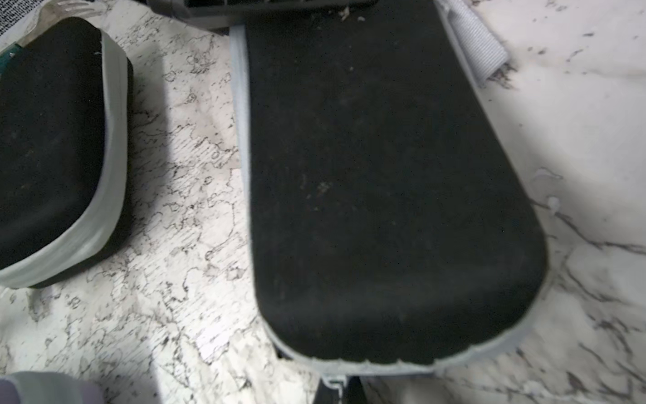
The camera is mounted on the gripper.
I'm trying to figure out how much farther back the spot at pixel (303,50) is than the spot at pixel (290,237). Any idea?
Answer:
Approximately 36 millimetres.
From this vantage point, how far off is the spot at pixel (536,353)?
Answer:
Roughly 88 millimetres.
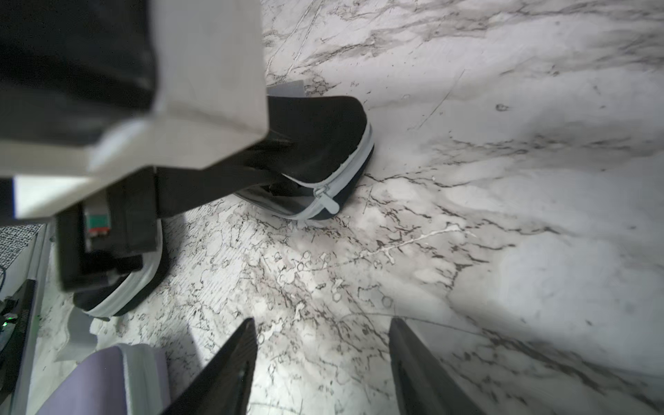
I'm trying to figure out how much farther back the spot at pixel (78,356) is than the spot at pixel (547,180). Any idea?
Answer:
Approximately 87 millimetres.
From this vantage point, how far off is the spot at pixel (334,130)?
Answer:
Roughly 147 millimetres.
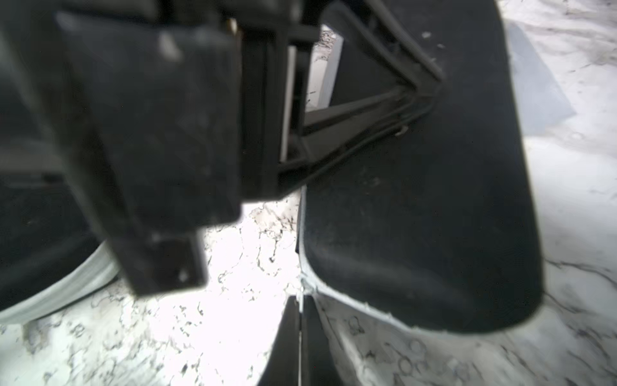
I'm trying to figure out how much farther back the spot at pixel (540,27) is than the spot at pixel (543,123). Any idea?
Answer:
Approximately 37 millimetres.
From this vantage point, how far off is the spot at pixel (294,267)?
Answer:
Roughly 114 millimetres.
